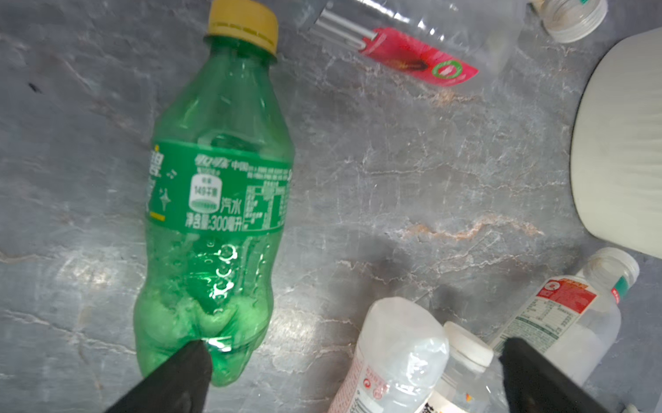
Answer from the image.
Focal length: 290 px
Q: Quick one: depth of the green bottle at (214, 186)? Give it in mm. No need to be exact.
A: It's roughly 119 mm from the lens.
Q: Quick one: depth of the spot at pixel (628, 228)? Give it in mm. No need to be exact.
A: It's roughly 272 mm from the lens.
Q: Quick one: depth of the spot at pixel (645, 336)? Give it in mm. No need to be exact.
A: It's roughly 441 mm from the lens.
